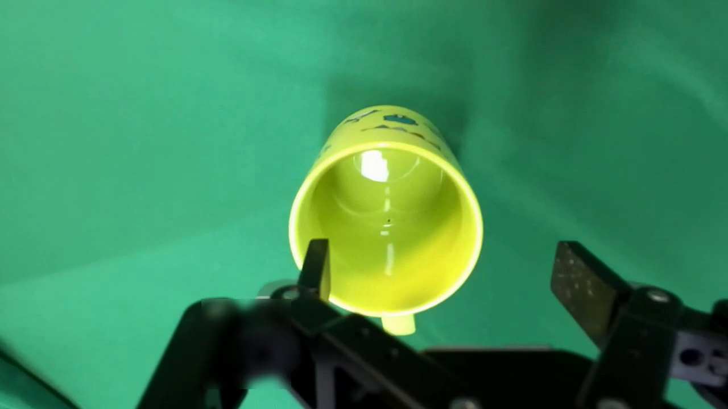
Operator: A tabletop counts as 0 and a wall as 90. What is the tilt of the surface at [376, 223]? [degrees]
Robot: 78°
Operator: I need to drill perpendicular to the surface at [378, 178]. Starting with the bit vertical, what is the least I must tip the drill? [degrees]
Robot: 5°
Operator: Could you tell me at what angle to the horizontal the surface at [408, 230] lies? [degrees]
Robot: 85°
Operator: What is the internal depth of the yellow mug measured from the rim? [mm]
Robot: 96 mm
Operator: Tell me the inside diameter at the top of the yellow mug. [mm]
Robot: 78 mm
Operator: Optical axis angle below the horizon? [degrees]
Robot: 67°
